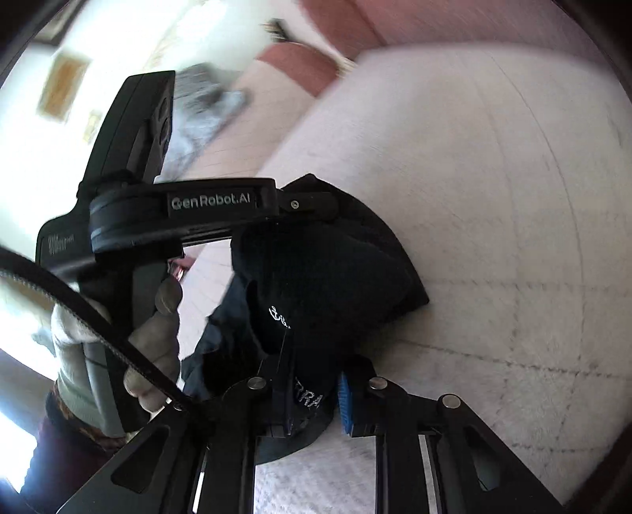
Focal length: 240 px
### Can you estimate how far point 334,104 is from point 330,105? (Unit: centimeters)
Somewhere around 2 cm.

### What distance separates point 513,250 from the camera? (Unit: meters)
Estimated at 0.10 m.

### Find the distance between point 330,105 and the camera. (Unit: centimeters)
I'd say 40 cm.

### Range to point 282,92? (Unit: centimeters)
Roughly 49 cm from the viewpoint.

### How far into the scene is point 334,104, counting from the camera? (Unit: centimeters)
Looks like 39 cm.

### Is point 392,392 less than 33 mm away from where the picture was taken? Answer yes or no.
No

